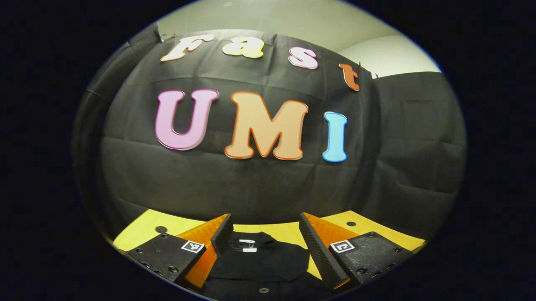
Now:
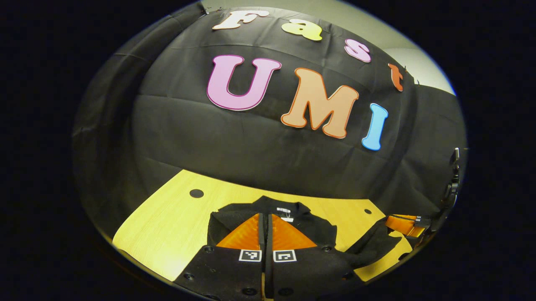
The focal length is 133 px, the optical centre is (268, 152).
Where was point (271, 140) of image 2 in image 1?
[220, 174]
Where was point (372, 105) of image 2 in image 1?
[326, 114]
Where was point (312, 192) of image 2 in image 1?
[281, 216]
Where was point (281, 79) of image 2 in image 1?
[220, 109]
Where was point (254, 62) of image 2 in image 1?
[193, 95]
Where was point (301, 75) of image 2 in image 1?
[239, 101]
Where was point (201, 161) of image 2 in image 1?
[163, 201]
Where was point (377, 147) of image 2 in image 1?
[343, 157]
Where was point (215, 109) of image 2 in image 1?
[165, 150]
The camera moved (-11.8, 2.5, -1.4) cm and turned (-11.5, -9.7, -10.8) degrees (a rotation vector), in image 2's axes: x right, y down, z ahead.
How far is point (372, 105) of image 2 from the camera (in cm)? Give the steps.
In image 1: (326, 114)
Lens distortion: too large to triangulate
Depth by eye ≈ 50.9 cm
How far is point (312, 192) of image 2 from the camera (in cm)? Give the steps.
In image 1: (281, 216)
Lens distortion: too large to triangulate
Depth by eye ≈ 61.5 cm
